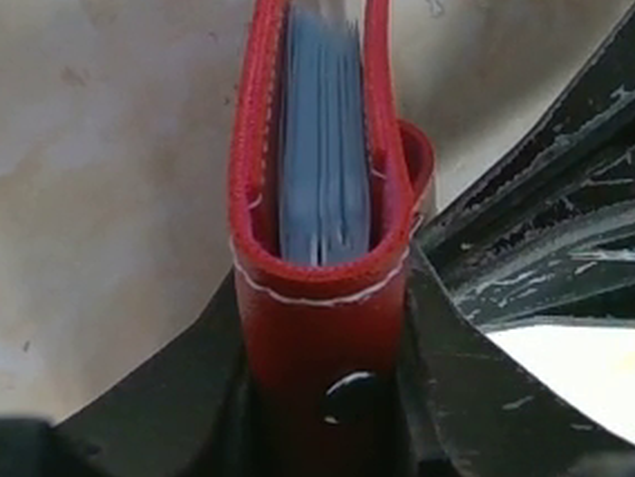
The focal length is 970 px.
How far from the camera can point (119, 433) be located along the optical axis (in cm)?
7.9

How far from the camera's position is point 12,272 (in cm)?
15.0

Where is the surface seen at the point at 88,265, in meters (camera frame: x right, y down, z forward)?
(-0.037, 0.004, 0.157)

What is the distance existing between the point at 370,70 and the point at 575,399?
0.150 m

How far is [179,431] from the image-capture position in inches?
3.18

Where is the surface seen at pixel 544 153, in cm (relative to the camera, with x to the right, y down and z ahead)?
(3.7, -1.4, 15.4)

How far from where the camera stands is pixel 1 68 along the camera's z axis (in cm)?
13.7

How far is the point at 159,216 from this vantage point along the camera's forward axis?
16.0 centimetres

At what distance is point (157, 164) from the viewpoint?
15.7 cm

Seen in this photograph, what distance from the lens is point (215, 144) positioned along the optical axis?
0.161m

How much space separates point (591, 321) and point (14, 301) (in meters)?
0.100

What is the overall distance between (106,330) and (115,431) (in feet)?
0.279

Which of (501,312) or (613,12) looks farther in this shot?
(613,12)

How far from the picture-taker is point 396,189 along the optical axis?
0.330 ft

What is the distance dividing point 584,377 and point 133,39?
150mm

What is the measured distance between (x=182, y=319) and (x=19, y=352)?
28 mm

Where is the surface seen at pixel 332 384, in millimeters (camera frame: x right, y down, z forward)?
(1, 14, 95)

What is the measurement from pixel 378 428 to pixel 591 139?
7.0 cm

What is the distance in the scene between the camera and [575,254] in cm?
15.8
